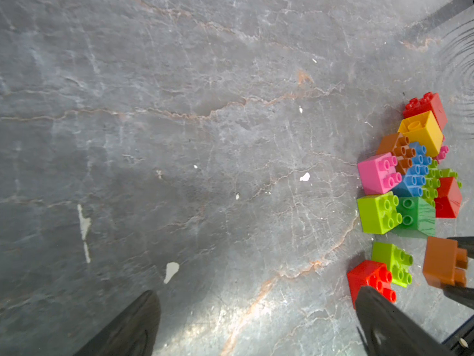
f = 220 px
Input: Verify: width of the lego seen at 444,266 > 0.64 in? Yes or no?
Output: Yes.
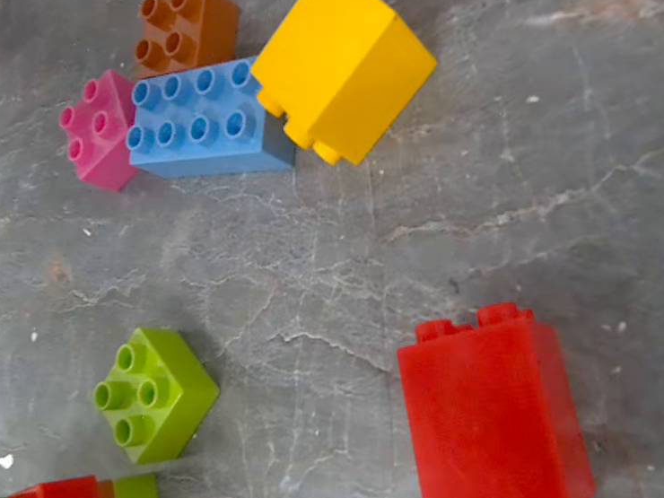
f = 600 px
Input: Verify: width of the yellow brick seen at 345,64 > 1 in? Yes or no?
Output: Yes.
